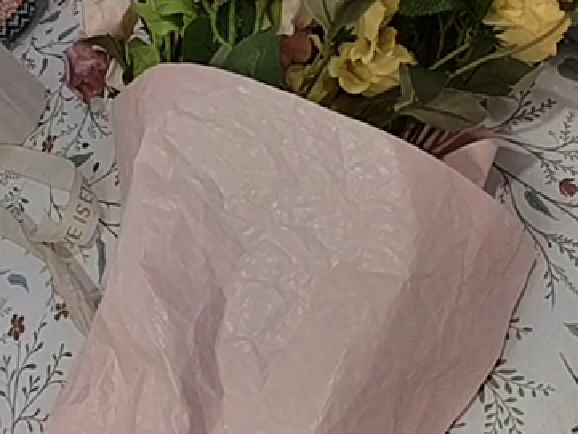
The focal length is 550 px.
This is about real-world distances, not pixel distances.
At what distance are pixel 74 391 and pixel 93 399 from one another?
0.054ft

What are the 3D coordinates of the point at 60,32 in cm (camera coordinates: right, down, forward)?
(-24.9, -19.7, 53.2)

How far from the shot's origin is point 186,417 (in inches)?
7.65

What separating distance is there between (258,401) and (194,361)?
2.9cm

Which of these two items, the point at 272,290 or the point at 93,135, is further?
the point at 93,135

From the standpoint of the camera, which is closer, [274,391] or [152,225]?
[274,391]

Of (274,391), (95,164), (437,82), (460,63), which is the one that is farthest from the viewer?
(95,164)

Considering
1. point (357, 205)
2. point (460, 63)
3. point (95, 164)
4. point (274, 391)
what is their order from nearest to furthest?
point (274, 391) < point (357, 205) < point (460, 63) < point (95, 164)

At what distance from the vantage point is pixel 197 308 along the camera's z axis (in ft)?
0.700

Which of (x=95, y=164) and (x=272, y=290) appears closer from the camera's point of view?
(x=272, y=290)

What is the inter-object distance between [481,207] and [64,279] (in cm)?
28.1

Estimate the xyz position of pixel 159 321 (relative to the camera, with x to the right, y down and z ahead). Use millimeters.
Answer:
(-52, 40, 209)

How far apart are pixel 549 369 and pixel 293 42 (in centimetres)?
22.4

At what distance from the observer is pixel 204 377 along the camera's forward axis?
0.664 ft

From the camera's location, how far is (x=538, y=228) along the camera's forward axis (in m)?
0.262

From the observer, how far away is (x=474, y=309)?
22.1 centimetres

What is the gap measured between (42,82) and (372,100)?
0.375 m

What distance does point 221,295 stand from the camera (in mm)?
217

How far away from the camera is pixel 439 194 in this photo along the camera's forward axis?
0.722 ft

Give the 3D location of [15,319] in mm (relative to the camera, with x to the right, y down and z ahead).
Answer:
(-203, 72, 363)

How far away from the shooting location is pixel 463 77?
0.264m

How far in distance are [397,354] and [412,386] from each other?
18 mm

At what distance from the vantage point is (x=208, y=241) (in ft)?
0.732
